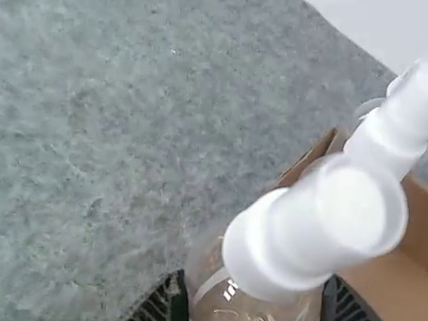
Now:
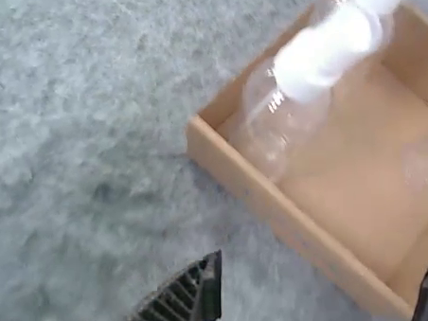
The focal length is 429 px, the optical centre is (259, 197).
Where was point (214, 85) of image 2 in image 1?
[179, 259]
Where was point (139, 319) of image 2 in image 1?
on the gripper
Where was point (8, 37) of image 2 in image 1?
out of view
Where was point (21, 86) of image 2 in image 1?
out of view
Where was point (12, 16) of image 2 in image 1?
out of view
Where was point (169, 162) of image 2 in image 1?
out of view
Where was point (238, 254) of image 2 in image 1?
out of view
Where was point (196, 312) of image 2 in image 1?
on the gripper
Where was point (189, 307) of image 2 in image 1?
on the gripper
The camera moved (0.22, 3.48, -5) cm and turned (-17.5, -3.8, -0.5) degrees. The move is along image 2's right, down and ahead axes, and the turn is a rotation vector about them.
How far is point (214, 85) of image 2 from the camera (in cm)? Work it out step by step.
Match in image 1: (179, 259)
Lens distortion: small
With the camera's turn undone = (179, 259) rotated by (17.5, 3.8, 0.5) degrees = (208, 126)
Disparity in y = 126 - 85 = 41 px
Pixels from centre = 126 - 197 = -71 px
Depth = (focal length * move down - pixels from centre * move ahead) / disparity = (429 * 3.48 - (-71) * (-5)) / 41 = (1492.92 - 355) / 41 = 1137.92 / 41 = 27.8 cm
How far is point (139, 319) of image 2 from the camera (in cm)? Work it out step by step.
Match in image 1: it moves with the camera, so can't triangulate
Estimated depth ≈ 10.1 cm
